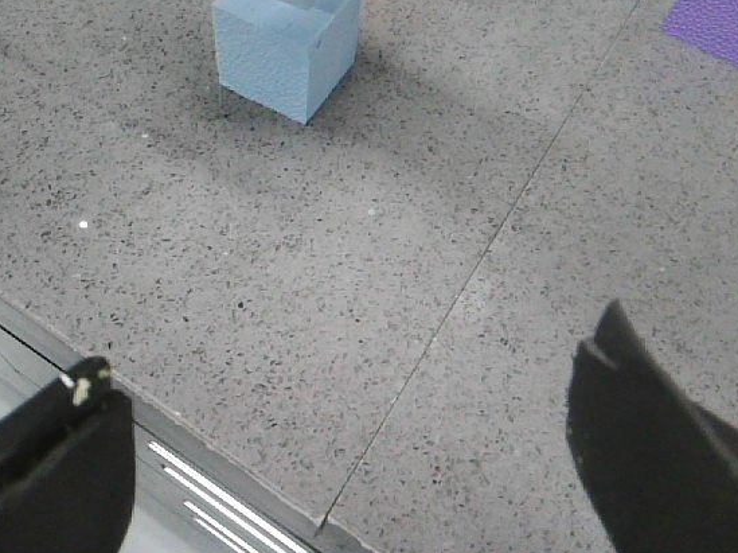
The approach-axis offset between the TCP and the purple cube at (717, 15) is 13.6 inches.
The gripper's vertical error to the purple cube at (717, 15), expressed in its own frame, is 1.7 inches up.
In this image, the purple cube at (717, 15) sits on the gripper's right.
